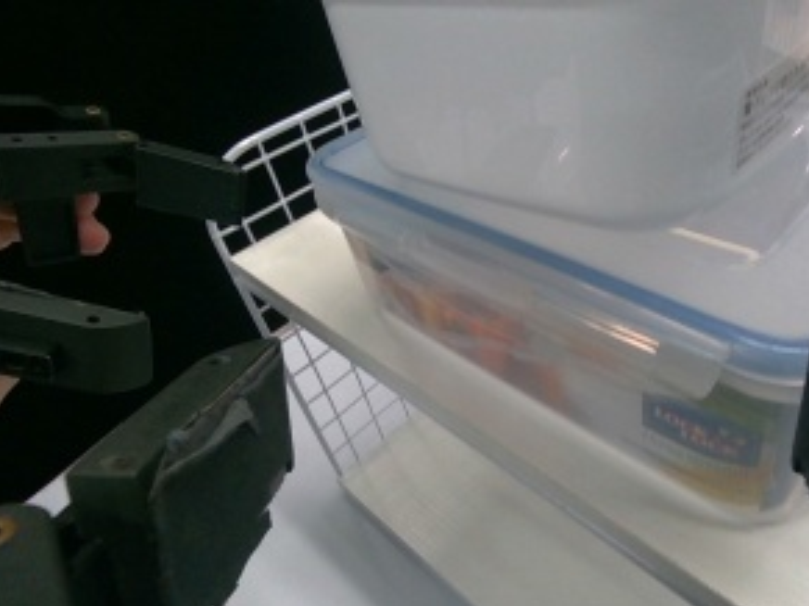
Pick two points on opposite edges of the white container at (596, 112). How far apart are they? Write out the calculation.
Physical size ≈ 11.9 cm
Opposite edges: (362, 113), (807, 113)
Size in pixels = 807 - 362 = 445 px
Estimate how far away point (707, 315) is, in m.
0.125
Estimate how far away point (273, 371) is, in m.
0.089
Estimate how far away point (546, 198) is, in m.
0.146
